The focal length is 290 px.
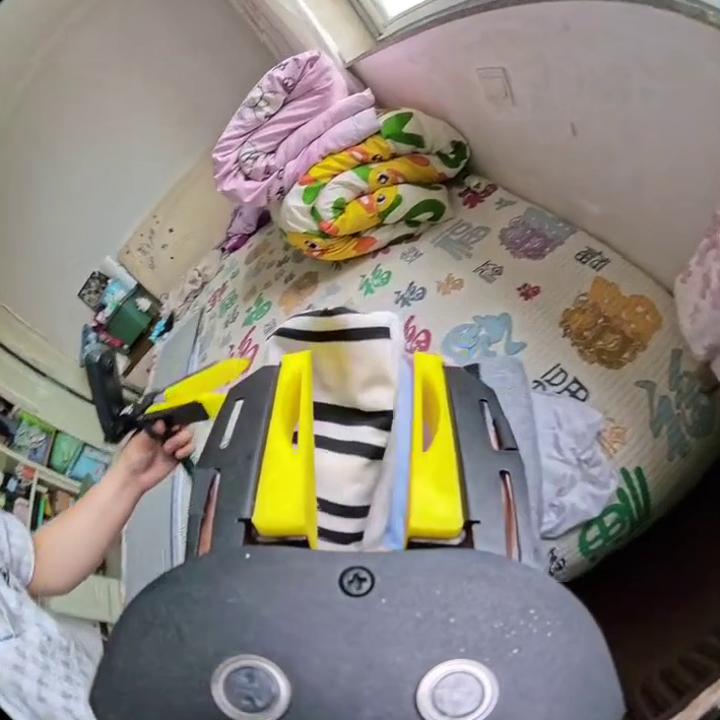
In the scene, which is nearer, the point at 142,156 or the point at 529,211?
the point at 529,211

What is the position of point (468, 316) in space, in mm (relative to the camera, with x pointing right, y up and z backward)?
(270, 109, -689)

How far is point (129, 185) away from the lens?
1737 mm

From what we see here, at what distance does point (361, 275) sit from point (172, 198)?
2.103 meters

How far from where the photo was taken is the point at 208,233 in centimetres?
214.5

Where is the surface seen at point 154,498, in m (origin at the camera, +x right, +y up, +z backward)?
(-0.864, -0.572, -0.960)

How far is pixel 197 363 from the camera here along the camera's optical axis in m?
1.365

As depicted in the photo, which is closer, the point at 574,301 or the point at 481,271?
the point at 574,301

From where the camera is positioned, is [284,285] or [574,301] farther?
[284,285]

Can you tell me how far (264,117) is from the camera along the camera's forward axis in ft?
2.271

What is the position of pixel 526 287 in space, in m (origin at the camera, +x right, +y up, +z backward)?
(0.404, 0.177, -0.627)

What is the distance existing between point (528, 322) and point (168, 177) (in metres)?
2.716

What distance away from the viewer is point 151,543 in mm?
794

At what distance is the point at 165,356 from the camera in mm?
1731

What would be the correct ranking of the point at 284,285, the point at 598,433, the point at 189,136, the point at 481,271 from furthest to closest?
1. the point at 189,136
2. the point at 284,285
3. the point at 481,271
4. the point at 598,433

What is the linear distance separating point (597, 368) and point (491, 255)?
0.436 metres

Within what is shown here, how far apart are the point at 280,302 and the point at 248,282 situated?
46.7cm

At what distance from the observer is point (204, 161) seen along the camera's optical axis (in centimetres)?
182.5

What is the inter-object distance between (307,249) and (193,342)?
3.312 ft

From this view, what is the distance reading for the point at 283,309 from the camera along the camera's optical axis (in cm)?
114.3

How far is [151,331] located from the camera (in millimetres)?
2228

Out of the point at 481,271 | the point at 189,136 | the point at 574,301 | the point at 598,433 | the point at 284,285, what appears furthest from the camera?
the point at 189,136

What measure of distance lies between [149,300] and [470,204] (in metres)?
2.750
